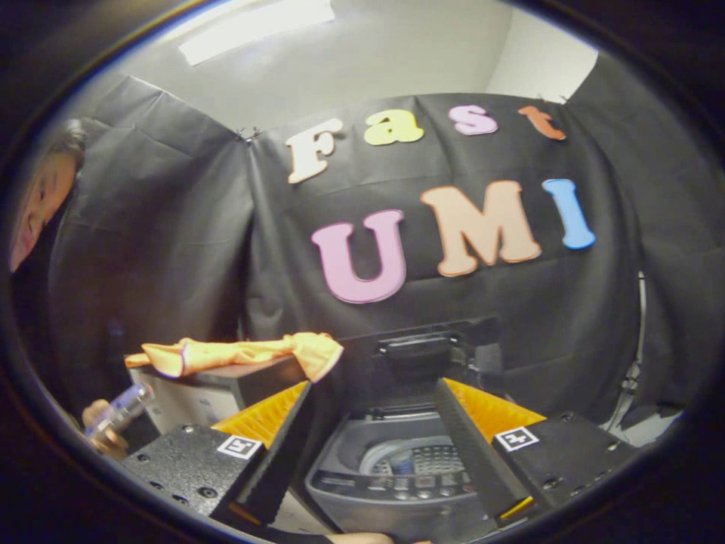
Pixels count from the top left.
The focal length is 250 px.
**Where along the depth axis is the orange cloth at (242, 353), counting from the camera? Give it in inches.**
11.7 inches.

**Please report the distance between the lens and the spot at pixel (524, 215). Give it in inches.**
24.7 inches.

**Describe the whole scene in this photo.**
A fisheye view shows a two-fingered gripper in front of what looks like an open top-loading washing machine, with an orange cloth on a box-like surface to the left. Black sheeting hangs behind, decorated with colourful letters, and part of a person's face is visible at the left edge.

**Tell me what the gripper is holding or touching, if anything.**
The gripper's fingers are open and don't appear to be holding anything.

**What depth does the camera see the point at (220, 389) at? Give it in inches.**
8.6 inches.

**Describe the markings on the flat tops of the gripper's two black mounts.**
Each has a small square black-and-white marker on it.

